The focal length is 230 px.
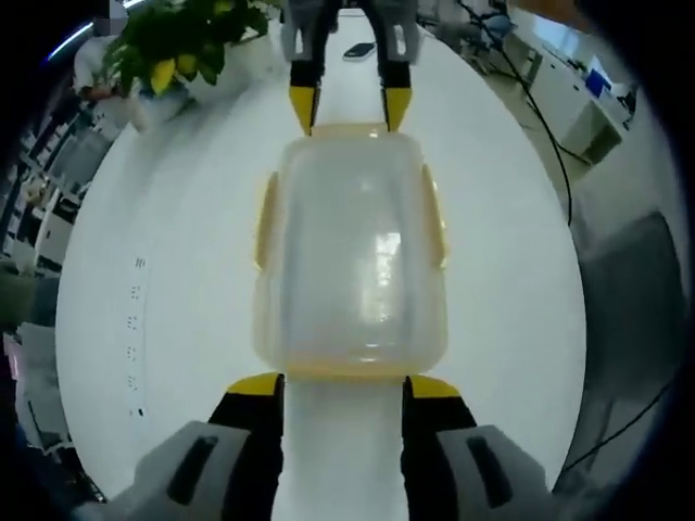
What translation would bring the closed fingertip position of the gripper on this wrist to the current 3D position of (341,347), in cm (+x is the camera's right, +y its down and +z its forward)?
(0.0, 1.1, 4.8)

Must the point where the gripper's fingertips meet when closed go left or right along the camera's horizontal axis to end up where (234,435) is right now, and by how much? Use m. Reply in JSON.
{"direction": "left", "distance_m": 0.032}

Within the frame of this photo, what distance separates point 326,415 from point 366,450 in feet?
0.17

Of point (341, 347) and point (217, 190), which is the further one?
point (217, 190)

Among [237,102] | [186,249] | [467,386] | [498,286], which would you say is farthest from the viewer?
[237,102]

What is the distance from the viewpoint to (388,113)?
0.14 m

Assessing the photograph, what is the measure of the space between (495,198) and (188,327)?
1.216 ft

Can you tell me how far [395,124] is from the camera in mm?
147

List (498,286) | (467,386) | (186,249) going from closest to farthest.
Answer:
1. (467,386)
2. (498,286)
3. (186,249)

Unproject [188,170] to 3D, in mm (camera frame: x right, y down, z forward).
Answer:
(-239, -150, 268)

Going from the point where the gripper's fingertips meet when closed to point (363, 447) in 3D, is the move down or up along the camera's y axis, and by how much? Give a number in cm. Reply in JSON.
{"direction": "down", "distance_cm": 10.4}

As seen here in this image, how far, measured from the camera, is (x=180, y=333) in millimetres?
196

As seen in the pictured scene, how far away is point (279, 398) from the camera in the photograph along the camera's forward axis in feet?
0.28

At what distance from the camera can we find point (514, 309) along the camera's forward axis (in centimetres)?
17.8

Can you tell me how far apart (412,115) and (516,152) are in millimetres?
167

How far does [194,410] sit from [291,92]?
0.31 m

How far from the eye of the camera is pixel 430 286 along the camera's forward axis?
0.18 meters

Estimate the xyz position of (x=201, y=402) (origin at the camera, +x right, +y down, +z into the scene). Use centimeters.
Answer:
(-14.8, 13.8, 17.3)

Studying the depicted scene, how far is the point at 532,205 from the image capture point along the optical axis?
208 millimetres

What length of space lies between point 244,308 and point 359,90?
1.185 feet

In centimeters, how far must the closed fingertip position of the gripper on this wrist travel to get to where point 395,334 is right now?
6.5

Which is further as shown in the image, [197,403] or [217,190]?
[217,190]

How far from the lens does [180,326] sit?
19.8 cm

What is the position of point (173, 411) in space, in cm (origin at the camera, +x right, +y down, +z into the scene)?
(-19.8, 16.5, 16.9)

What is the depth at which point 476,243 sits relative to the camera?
0.20 m

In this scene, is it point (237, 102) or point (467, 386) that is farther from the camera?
point (237, 102)

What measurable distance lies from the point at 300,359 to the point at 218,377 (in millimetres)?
92
